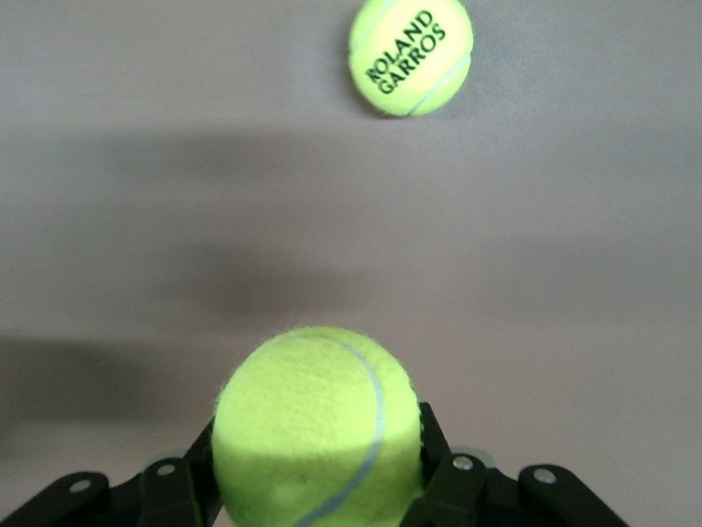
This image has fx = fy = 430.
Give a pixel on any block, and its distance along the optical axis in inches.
No block in view
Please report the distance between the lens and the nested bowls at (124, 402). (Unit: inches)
Not in view
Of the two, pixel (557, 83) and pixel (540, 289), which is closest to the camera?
Pixel (557, 83)
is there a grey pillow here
Nope
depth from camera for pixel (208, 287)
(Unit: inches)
12.4 inches
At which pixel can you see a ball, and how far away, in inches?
(319, 426), 4.4 inches
